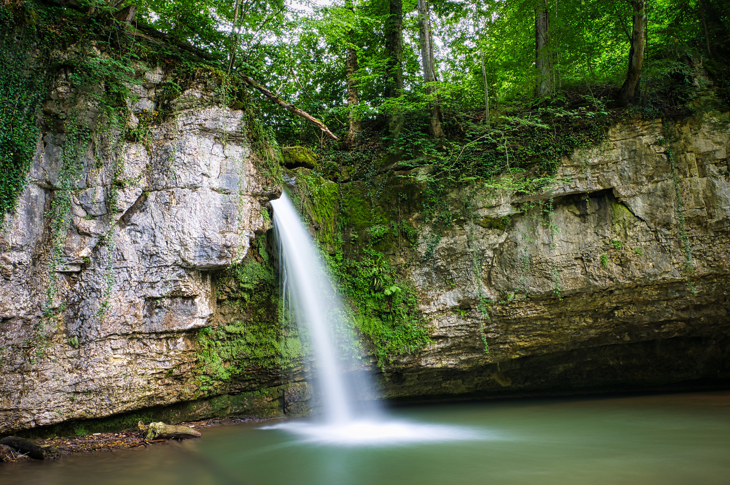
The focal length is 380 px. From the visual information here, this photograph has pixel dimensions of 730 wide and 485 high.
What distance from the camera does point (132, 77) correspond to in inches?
255

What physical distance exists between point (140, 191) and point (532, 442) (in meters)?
7.41

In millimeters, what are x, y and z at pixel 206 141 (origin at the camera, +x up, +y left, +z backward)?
(1795, 2798, -6707)

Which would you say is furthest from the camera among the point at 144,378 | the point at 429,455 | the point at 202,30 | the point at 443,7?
the point at 443,7

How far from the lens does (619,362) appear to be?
9492 millimetres

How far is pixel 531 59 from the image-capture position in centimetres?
1012

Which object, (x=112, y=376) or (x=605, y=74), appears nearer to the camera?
(x=112, y=376)

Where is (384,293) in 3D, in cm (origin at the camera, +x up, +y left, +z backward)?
(-112, -43, -825)

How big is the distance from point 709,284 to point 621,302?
5.11ft

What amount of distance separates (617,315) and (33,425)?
10.6 m

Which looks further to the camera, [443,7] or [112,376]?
[443,7]

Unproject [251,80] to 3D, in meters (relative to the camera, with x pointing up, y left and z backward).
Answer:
(3.44, 2.40, -8.02)

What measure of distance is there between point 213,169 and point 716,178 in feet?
30.9

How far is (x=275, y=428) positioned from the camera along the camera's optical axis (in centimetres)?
716

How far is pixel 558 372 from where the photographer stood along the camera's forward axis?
9.59m

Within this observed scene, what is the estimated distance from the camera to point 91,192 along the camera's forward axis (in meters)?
6.02

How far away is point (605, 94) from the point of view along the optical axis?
8430 millimetres

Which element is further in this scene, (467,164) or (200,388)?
(467,164)

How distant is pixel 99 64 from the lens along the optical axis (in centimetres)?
601

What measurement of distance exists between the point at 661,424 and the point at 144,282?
29.5 feet

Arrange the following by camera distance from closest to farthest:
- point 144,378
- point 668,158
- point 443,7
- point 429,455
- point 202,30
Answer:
point 429,455 < point 144,378 < point 668,158 < point 202,30 < point 443,7

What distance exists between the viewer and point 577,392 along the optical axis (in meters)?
9.85

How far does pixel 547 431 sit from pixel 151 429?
647 centimetres
